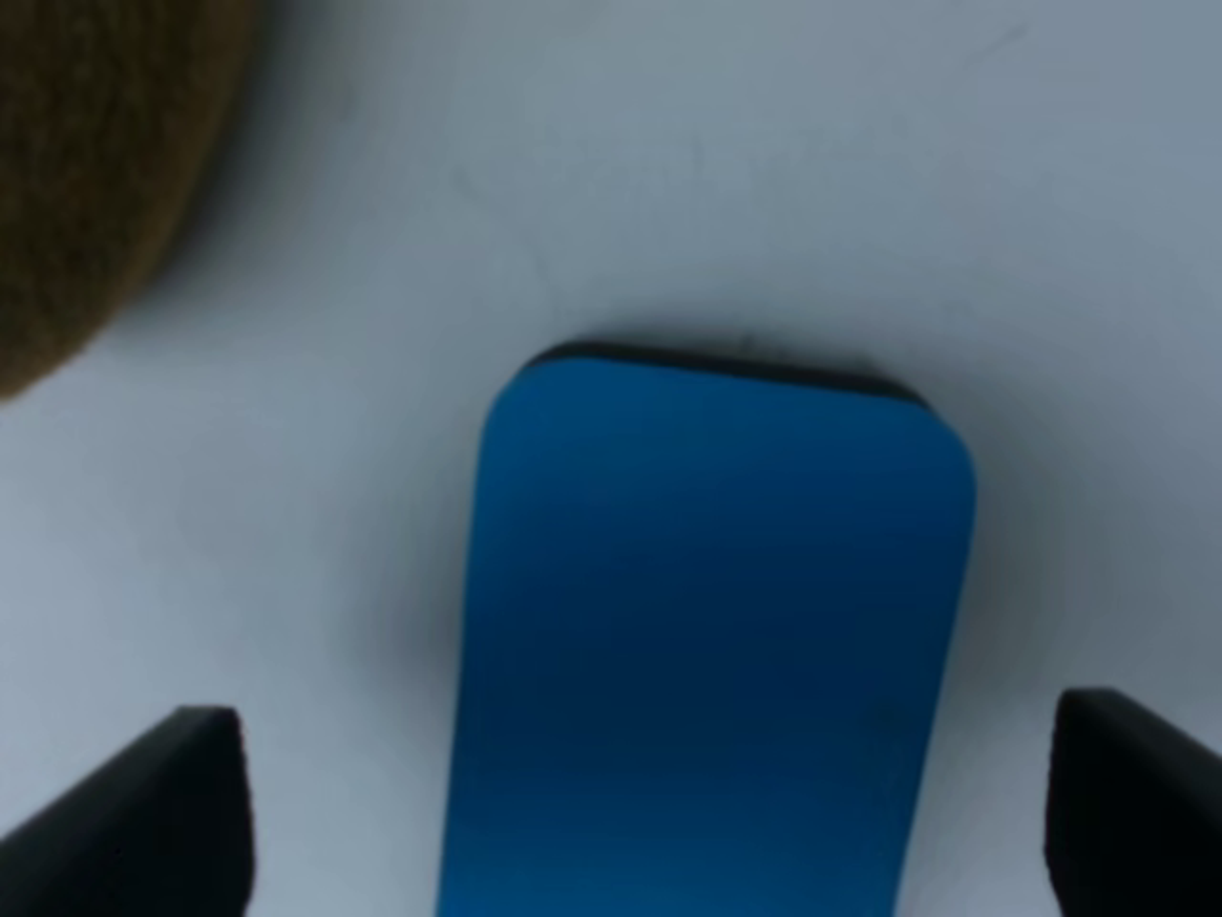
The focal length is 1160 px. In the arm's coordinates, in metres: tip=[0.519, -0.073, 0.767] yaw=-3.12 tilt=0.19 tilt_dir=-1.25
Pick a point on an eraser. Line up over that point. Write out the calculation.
Eraser: pixel (707, 633)
Spot straight below the gripper: (640, 673)
Gap right in the picture ~ 0.008 m
Gap up in the picture ~ 0.005 m
Picture right, in the arm's axes = (cos(yaw), sin(yaw)) = (cos(-3.12), sin(-3.12)) = (-1.000, -0.022)
Picture up, in the arm's axes = (-sin(yaw), cos(yaw)) = (0.022, -1.000)
Move = gap right * picture right + gap up * picture up = 0.008 * (-1.000, -0.022) + 0.005 * (0.022, -1.000) = (-0.008, -0.005) m
New position = tip + move = (0.519, -0.073) + (-0.008, -0.005) = (0.511, -0.078) m
Distance to move = sqrt((-0.008)**2 + (-0.005)**2) = 0.009 m
Lined up before the move (within 0.02 m)? 0.009 < 0.02, so yes
